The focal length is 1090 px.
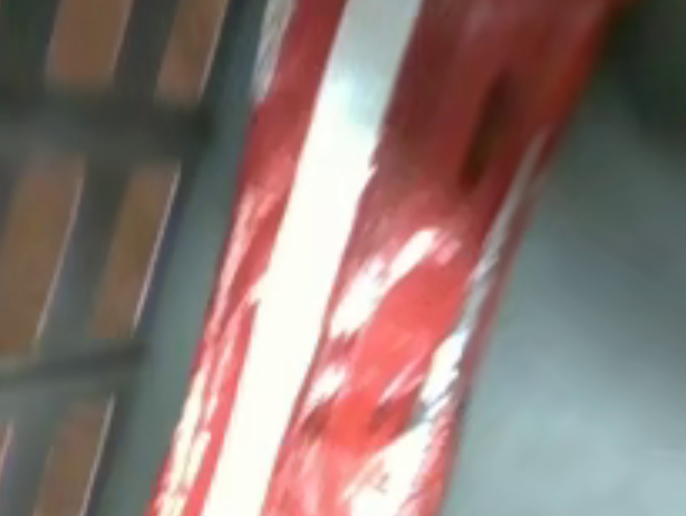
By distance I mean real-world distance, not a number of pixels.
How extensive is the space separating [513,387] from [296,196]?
4.4 cm

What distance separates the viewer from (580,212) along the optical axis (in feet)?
0.529

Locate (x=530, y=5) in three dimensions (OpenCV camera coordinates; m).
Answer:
(0.025, -0.035, 0.154)

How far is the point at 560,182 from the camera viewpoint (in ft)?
0.529

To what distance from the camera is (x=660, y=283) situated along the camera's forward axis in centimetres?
15.9

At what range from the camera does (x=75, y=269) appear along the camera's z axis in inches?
5.78

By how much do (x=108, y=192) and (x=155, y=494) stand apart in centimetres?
5.1

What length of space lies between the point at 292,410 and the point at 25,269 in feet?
0.151

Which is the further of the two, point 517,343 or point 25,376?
point 517,343

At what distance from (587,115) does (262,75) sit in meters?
0.047

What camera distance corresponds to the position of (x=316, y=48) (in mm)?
159

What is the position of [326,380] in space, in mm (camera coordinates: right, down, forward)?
(-3, 18, 160)

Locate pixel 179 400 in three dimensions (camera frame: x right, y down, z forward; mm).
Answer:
(-26, 22, 168)

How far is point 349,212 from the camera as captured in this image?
0.520 ft

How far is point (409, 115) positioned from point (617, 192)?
0.032 metres

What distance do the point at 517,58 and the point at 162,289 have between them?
63 millimetres

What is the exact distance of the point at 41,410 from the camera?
150mm

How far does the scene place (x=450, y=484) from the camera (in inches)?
6.69

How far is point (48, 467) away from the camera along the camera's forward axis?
15.7 centimetres
